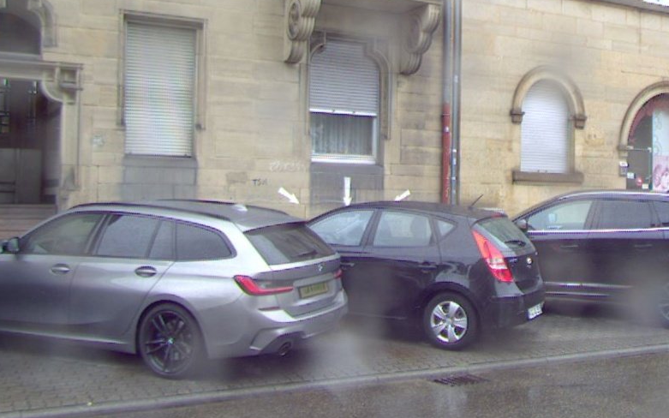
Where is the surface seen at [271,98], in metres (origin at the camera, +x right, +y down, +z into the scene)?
(-1.04, -1.80, 14.46)

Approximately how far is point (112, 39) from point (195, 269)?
6.96 m

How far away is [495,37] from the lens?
53.5ft

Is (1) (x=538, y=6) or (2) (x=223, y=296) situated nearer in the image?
(2) (x=223, y=296)

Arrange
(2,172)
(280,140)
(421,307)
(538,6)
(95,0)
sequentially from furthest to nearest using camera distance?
1. (538,6)
2. (2,172)
3. (280,140)
4. (95,0)
5. (421,307)

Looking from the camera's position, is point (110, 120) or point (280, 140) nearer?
point (110, 120)

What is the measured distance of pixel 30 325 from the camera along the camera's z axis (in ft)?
27.4

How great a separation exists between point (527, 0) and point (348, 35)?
4.03 m

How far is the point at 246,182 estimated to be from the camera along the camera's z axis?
14333 millimetres

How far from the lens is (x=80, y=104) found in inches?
519

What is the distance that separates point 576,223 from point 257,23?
6.47m

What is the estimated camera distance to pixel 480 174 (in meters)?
16.2

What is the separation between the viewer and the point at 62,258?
8139 mm

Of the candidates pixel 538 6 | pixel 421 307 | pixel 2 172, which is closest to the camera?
pixel 421 307

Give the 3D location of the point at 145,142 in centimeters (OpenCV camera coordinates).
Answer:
(-297, -102, 1383)

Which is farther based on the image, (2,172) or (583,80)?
(583,80)

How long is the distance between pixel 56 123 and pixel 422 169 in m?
6.35

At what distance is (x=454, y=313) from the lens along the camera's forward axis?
885 centimetres

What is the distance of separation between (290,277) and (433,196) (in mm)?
8320

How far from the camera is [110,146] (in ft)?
44.0

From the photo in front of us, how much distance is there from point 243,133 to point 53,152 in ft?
12.9

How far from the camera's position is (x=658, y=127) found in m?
18.7

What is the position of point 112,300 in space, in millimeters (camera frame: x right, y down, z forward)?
(-1941, 771, 7785)
